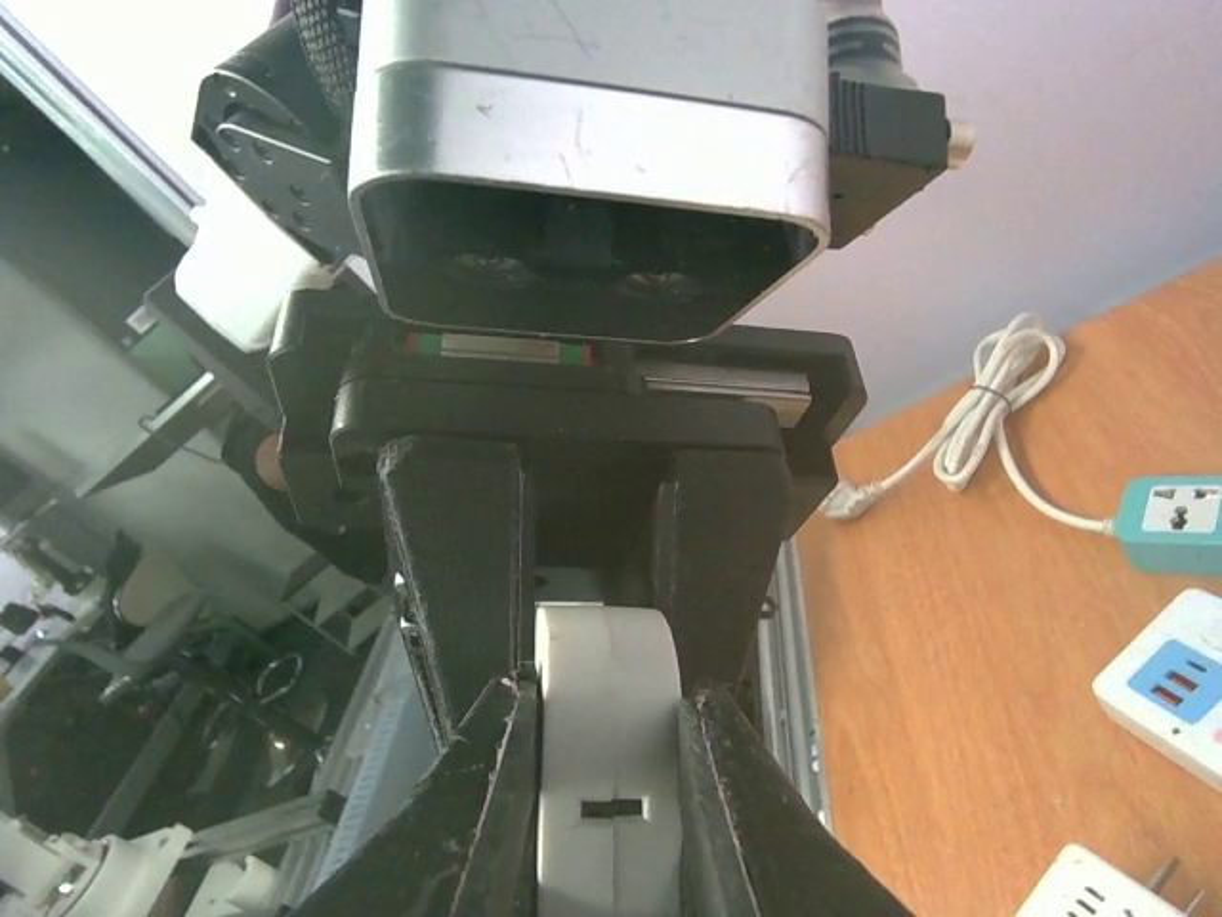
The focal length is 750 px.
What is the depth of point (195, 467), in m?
2.65
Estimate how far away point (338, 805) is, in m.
0.78
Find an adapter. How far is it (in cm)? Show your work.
Position in the image: (1169, 520)
Edges: (1167, 476), (1167, 572)
Size in pixels = 572 - 476 = 96 px
Real size: about 5.5 cm
Distance = focal length * real size / size in pixels = 750 * 5.5 / 96 = 43.0 cm
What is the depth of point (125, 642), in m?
2.48
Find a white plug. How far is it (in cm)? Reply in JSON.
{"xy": [1083, 887], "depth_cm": 30.6}
